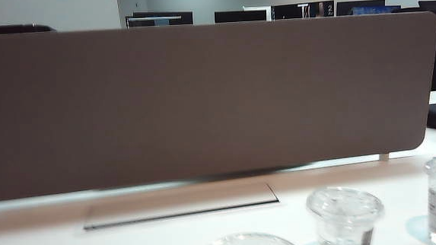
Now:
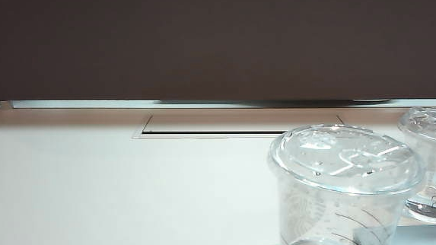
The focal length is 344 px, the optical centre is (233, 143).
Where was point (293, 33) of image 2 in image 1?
[218, 118]
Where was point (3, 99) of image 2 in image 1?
out of view
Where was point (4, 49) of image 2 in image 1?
out of view
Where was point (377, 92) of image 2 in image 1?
[298, 159]
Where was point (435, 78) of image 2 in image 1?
[343, 142]
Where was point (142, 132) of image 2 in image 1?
[84, 227]
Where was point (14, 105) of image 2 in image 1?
out of view
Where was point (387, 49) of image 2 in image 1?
[300, 124]
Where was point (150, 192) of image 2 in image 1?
out of view
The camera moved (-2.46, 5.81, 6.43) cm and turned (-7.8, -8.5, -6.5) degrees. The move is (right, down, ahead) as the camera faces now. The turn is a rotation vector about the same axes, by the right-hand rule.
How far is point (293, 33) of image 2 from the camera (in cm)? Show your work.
Same point in image 1: (218, 118)
Lens distortion: small
Without the rotation = (218, 118) rotated by (7.8, 8.5, 6.5) degrees = (275, 71)
Disparity in y = 71 − 33 = 38 px
Pixels from centre = 71 − 143 = -72 px
Depth = (focal length × move down − pixels from centre × move ahead) / disparity = (344 × 5.81 − (-72) × 6.43) / 38 = (1998.64 − (-462.96)) / 38 = 2461.6 / 38 = 64.8 cm
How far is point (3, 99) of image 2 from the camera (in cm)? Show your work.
Same point in image 1: out of view, so can't triangulate
Depth by eye ≈ 70.3 cm
